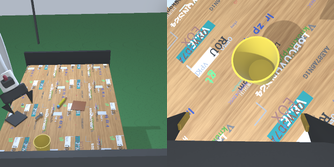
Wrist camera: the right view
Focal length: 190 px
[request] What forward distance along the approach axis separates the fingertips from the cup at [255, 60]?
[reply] I'd say 0.239 metres.
